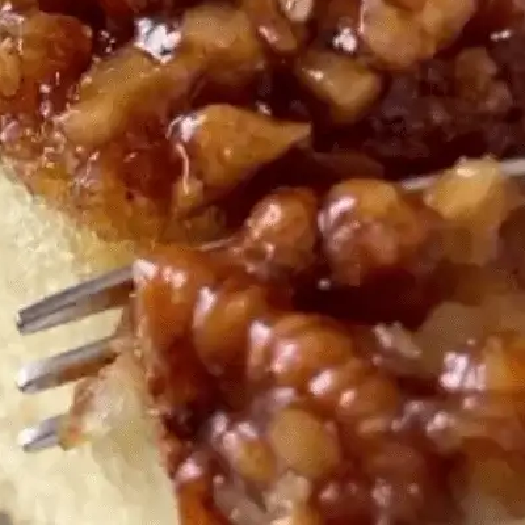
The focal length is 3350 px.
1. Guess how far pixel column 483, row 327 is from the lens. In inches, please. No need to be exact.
11 in
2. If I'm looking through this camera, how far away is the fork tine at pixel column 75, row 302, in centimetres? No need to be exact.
30 cm
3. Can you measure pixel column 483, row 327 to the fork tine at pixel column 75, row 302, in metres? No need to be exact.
0.04 m
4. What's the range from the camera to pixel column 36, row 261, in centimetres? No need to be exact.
32 cm
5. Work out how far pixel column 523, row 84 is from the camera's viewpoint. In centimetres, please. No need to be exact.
31 cm
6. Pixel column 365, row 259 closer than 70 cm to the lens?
Yes
